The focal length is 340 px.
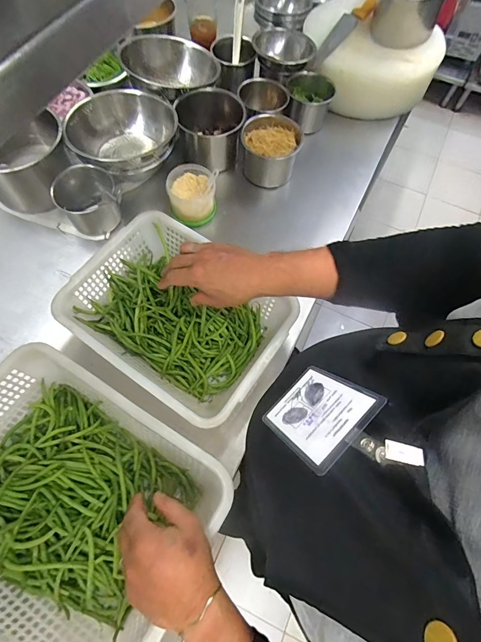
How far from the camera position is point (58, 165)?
66.9 centimetres

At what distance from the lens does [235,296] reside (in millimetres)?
458

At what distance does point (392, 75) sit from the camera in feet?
2.556

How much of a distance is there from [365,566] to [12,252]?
74.0cm

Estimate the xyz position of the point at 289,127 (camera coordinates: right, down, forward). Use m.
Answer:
(0.103, -0.402, 0.710)

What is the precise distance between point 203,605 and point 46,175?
0.729 metres

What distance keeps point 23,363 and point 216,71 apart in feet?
2.393

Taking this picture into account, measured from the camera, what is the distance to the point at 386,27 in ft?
2.525

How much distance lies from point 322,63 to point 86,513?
97.2 cm

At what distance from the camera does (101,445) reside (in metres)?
0.519

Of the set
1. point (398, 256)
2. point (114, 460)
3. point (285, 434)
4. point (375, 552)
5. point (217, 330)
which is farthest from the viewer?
point (217, 330)

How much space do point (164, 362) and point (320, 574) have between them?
416 mm

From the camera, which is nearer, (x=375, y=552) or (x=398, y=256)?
(x=375, y=552)

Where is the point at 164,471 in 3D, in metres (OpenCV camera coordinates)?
(-0.118, 0.233, 0.528)

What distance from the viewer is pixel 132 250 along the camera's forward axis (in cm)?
62.5

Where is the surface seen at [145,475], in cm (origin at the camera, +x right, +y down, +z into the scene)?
(-14.6, 23.7, 52.6)

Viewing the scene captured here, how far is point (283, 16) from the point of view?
32.25 inches

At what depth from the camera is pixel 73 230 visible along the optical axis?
68.9cm

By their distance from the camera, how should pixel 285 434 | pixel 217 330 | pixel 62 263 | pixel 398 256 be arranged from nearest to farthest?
1. pixel 285 434
2. pixel 398 256
3. pixel 217 330
4. pixel 62 263

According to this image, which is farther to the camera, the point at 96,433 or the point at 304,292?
the point at 96,433

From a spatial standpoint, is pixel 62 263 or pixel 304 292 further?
pixel 62 263

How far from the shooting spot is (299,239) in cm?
78.1

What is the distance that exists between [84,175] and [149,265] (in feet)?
0.750
